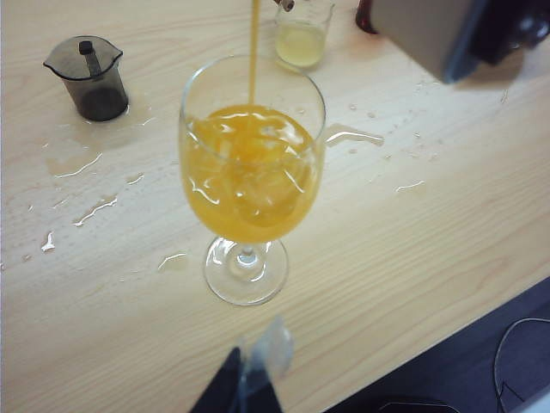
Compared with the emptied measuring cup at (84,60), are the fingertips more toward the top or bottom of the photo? bottom
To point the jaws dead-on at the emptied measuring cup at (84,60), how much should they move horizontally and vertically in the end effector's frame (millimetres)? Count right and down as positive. -189, -19
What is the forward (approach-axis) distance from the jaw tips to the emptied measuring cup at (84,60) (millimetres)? 341
